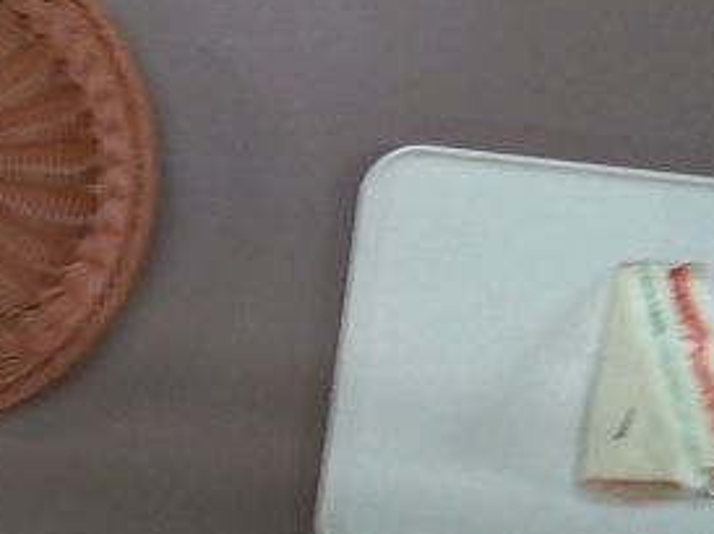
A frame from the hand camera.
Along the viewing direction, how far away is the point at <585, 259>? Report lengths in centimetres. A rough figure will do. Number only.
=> 64
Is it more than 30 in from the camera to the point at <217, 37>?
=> no
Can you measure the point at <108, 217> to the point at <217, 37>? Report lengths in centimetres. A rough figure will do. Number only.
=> 13
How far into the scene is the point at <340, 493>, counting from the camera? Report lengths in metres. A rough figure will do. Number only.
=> 0.64
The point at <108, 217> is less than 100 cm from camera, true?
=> yes
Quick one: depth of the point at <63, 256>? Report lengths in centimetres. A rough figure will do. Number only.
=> 58
